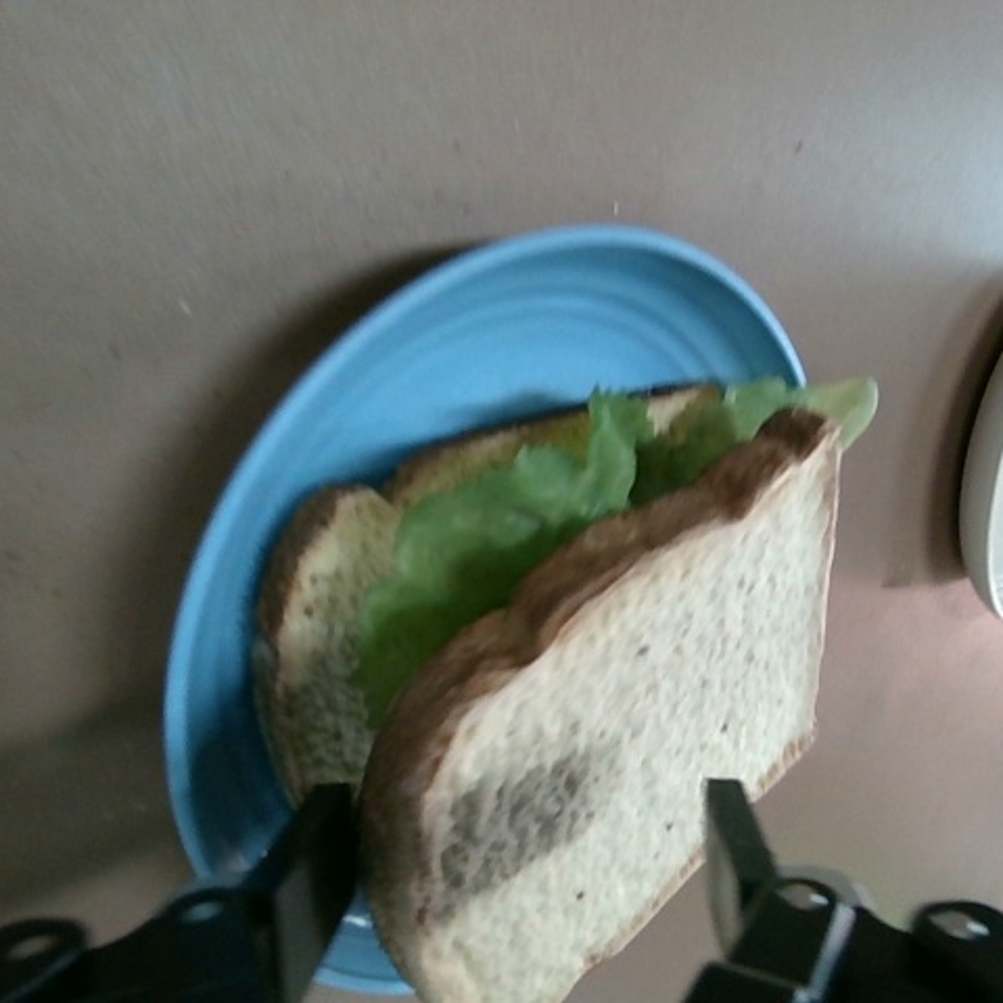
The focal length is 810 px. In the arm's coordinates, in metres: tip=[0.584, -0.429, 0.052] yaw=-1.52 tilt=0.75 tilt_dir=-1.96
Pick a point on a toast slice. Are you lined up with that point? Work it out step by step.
Toast slice: at (546, 753)
Going straight down, the gripper lands at: (532, 816)
Error right in the image ≈ 0.003 m
Error up in the image ≈ 0.016 m
Image right, in the arm's axes = (cos(yaw), sin(yaw)) = (cos(-1.52), sin(-1.52)) = (0.051, -0.999)
Image up, in the arm's axes = (-sin(yaw), cos(yaw)) = (0.999, 0.051)
Move = error right · image right + error up · image up = 0.003 · (0.051, -0.999) + 0.016 · (0.999, 0.051) = (0.016, -0.002) m
Goal = tip + move = (0.584, -0.429) + (0.016, -0.002) = (0.600, -0.431) m
Distance to move = √(0.016² + (-0.002)²) = 0.016 m
Lined up (within 0.02 m)? 0.016 < 0.02, so yes
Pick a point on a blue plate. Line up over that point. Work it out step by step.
Blue plate: at (531, 322)
Going straight down, the gripper lands at: (532, 816)
Error right in the image ≈ 0.046 m
Error up in the image ≈ 0.088 m
Image right, in the arm's axes = (cos(yaw), sin(yaw)) = (cos(-1.52), sin(-1.52)) = (0.051, -0.999)
Image up, in the arm's axes = (-sin(yaw), cos(yaw)) = (0.999, 0.051)
Move = error right · image right + error up · image up = 0.046 · (0.051, -0.999) + 0.088 · (0.999, 0.051) = (0.090, -0.041) m
Goal = tip + move = (0.584, -0.429) + (0.090, -0.041) = (0.674, -0.470) m
Distance to move = √(0.090² + (-0.041)²) = 0.099 m
Lined up to begin with (within 0.02 m)? 0.099 ≥ 0.02, so no
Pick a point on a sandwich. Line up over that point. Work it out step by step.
Sandwich: at (523, 642)
Going straight down, the gripper lands at: (532, 816)
Error right in the image ≈ 0.002 m
Error up in the image ≈ 0.038 m
Image right, in the arm's axes = (cos(yaw), sin(yaw)) = (cos(-1.52), sin(-1.52)) = (0.051, -0.999)
Image up, in the arm's axes = (-sin(yaw), cos(yaw)) = (0.999, 0.051)
Move = error right · image right + error up · image up = 0.002 · (0.051, -0.999) + 0.038 · (0.999, 0.051) = (0.038, 0.000) m
Goal = tip + move = (0.584, -0.429) + (0.038, 0.000) = (0.622, -0.429) m
Distance to move = √(0.038² + 0.000²) = 0.038 m
Lined up to begin with (within 0.02 m)? 0.038 ≥ 0.02, so no
